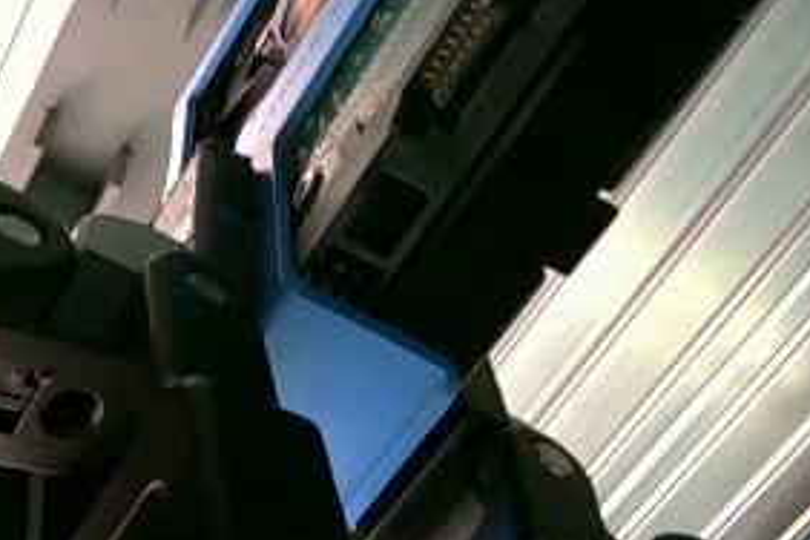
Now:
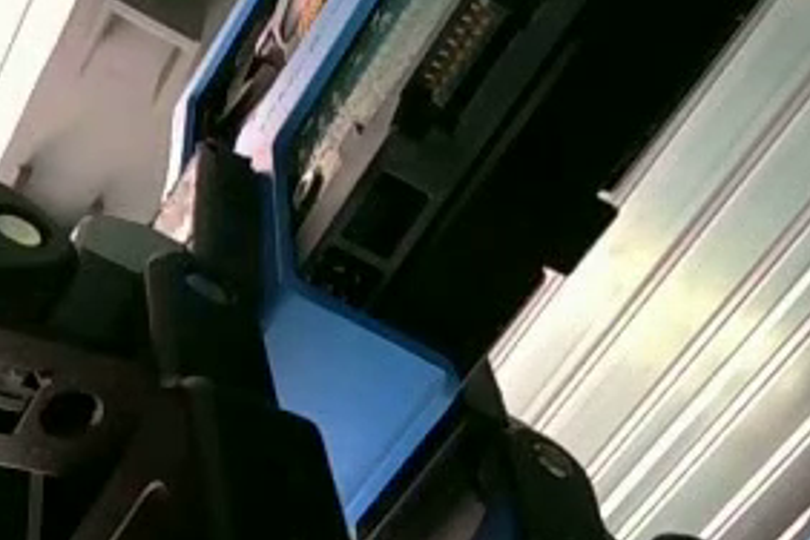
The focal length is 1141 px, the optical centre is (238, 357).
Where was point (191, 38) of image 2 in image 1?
out of view
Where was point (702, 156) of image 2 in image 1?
[746, 99]
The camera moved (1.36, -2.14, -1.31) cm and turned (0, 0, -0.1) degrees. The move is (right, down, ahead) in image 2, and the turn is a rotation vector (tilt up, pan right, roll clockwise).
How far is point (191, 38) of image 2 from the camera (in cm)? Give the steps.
Same point in image 1: out of view, so can't triangulate
Estimated depth ~ 41.5 cm
